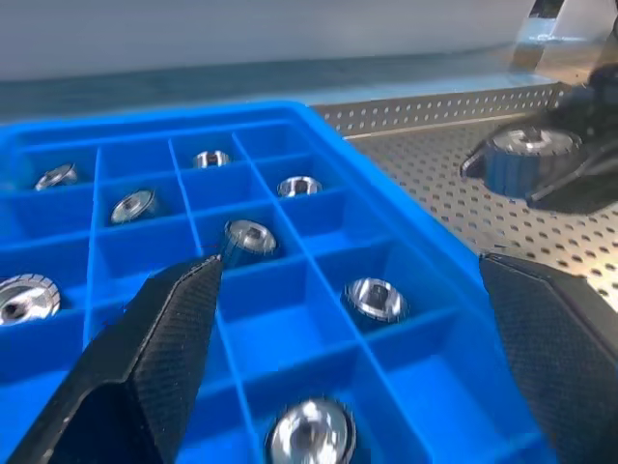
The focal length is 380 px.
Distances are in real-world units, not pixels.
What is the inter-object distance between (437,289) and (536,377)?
0.339ft

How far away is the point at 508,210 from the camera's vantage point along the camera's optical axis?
315 millimetres

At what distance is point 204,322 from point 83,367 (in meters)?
0.031

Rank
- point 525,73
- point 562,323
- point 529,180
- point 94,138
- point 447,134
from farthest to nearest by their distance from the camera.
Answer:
point 525,73
point 447,134
point 94,138
point 529,180
point 562,323

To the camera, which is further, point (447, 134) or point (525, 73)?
point (525, 73)

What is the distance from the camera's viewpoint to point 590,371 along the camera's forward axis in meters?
0.061

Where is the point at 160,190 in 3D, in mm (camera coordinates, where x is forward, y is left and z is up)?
(258, 102, 29)

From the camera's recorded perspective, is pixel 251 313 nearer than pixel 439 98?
Yes

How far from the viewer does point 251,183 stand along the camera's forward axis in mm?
271

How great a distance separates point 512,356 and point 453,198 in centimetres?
26.2

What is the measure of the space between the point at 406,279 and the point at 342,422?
0.088 m

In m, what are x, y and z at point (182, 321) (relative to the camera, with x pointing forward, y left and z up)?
(0.075, 0.025, -0.018)

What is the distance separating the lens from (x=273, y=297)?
0.649 ft

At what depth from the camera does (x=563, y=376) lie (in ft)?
0.220

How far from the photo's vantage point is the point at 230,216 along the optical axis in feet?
0.741

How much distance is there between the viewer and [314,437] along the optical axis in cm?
13.0

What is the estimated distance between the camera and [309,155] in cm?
28.5

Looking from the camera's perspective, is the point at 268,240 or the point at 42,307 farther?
the point at 268,240

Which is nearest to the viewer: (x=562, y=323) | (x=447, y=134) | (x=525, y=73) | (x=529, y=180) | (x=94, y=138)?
(x=562, y=323)

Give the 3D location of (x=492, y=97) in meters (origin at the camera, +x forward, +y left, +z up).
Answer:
(0.487, -0.242, 0.179)

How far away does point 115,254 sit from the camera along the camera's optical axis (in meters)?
0.212

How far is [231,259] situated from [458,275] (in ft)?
0.387

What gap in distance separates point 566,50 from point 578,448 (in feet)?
3.323
